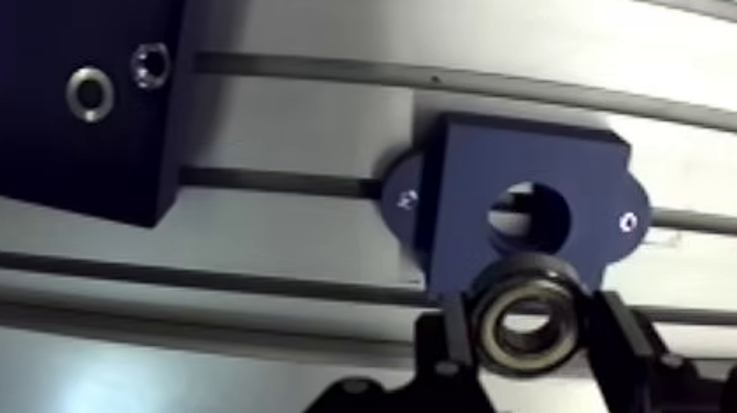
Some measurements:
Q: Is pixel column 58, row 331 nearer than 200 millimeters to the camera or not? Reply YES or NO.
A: NO.
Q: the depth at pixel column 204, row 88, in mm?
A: 277 millimeters.
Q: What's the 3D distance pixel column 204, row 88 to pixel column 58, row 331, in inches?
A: 5.6 inches.
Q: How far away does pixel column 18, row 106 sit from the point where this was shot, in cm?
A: 27.2 centimeters.
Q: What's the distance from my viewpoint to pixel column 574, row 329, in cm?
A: 16.9 centimeters.
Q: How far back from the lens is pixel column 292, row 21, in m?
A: 0.266 meters.
